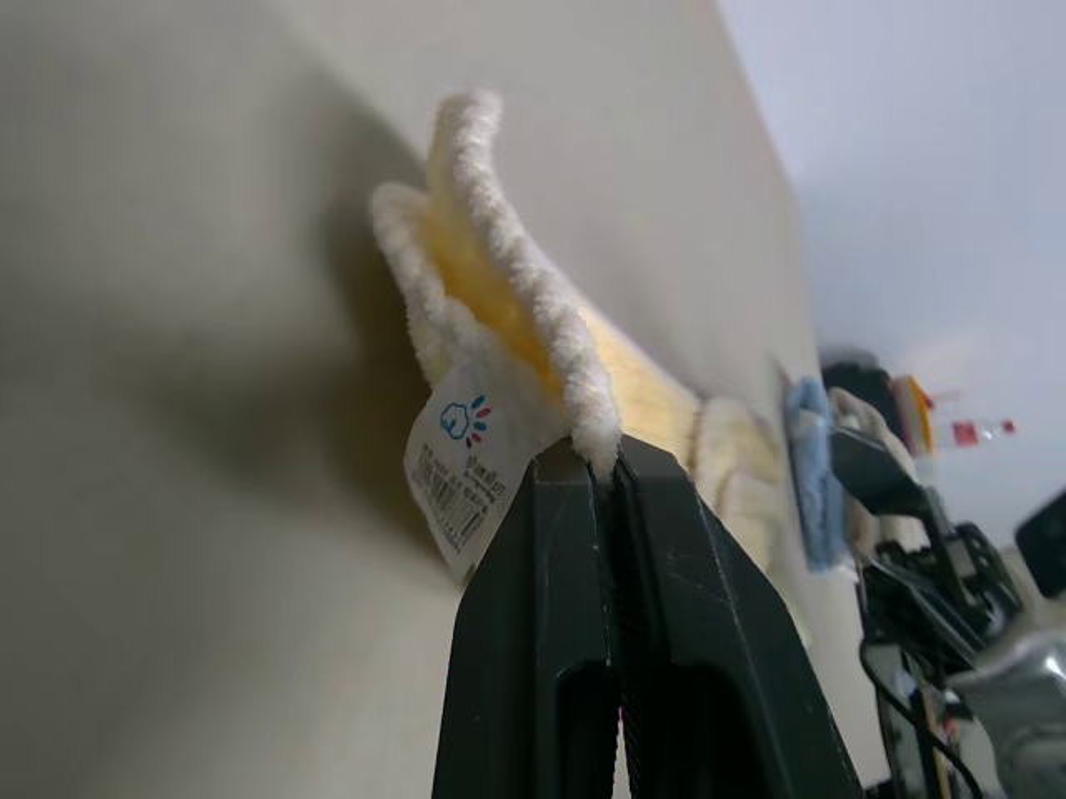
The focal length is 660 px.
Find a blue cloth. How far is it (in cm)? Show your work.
Pixel: (808, 411)
Opposite edges: (802, 378), (830, 568)
Size in pixels = sqrt((830 - 802)**2 + (568 - 378)**2) = 192 px
True size ~ 16.6 cm
Distance from the camera = focal length * true size / size in pixels = 660 * 16.6 / 192 = 57.1 cm
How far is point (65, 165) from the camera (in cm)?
9.2
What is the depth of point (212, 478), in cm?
10.2
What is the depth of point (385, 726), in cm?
12.2
